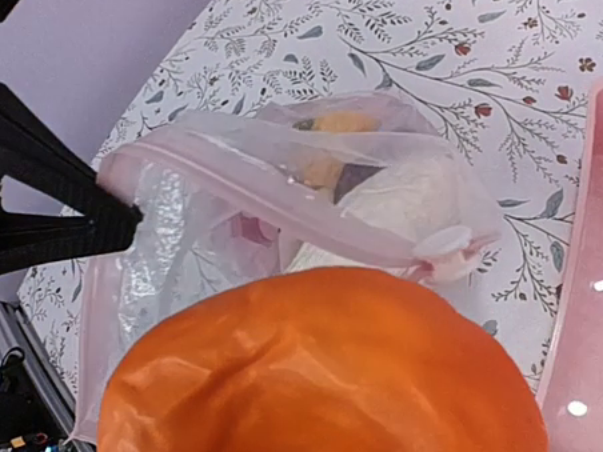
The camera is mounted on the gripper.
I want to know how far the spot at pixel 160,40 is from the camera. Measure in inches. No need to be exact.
About 25 in

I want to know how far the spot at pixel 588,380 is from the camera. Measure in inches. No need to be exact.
About 10 in

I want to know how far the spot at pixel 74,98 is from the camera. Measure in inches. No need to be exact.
About 23 in

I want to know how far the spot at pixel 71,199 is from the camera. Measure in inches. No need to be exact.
About 5 in

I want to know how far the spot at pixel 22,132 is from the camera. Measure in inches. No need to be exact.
About 5 in

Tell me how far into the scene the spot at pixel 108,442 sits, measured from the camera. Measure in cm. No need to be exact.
About 6 cm

